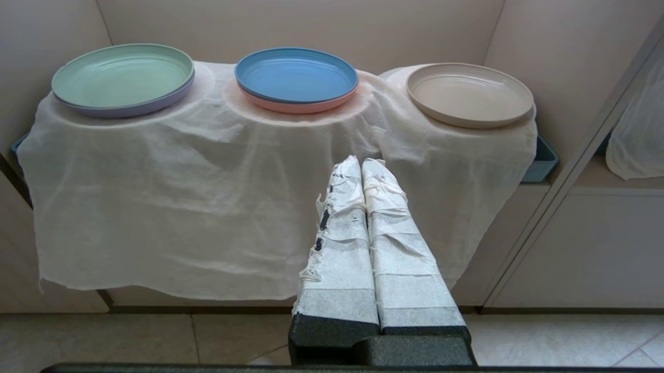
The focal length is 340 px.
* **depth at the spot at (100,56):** 54cm
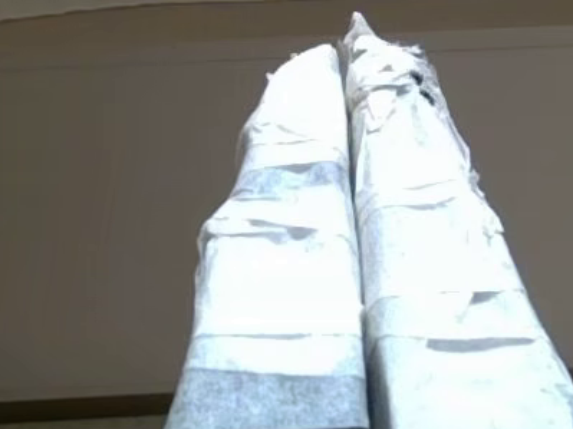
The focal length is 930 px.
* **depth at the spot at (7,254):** 63cm
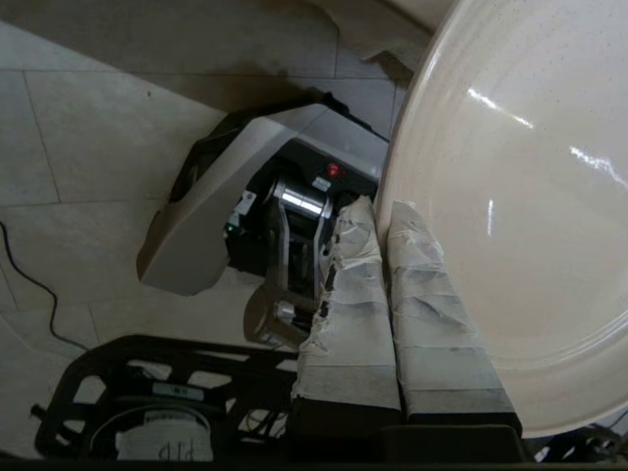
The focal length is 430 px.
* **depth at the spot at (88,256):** 126cm
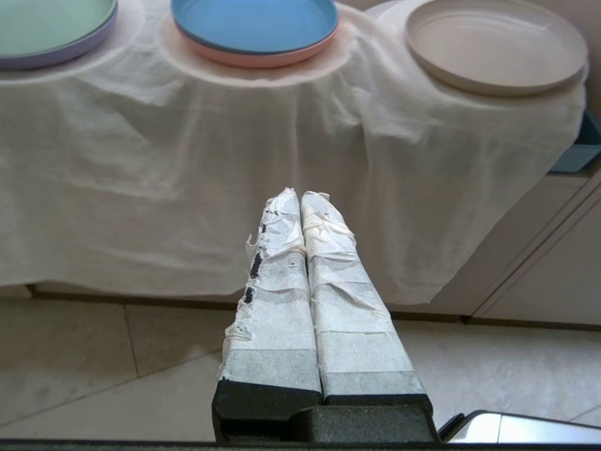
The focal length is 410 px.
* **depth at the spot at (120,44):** 45cm
